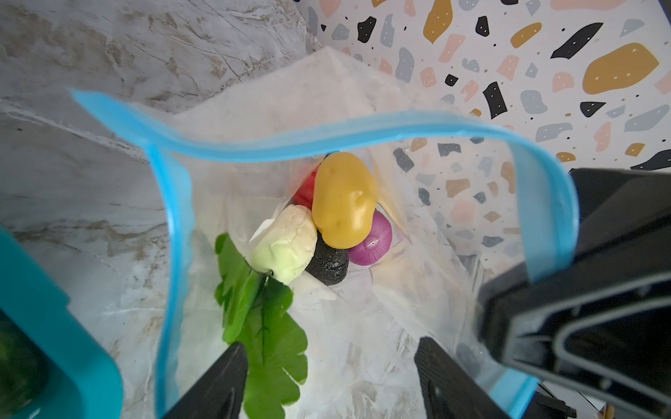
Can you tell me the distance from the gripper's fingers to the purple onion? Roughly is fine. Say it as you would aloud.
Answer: nineteen centimetres
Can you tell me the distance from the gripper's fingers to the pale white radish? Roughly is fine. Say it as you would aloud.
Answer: twelve centimetres
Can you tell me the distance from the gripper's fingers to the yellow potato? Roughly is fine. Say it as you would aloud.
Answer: fifteen centimetres
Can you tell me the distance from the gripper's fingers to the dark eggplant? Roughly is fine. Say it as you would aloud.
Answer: seventeen centimetres
